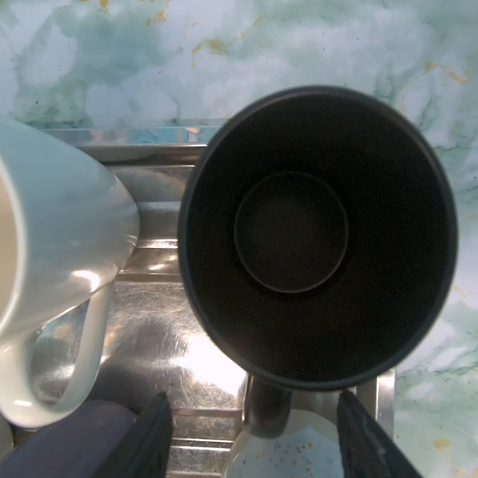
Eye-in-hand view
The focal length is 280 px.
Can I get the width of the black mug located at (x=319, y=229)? Roughly 8.3cm.
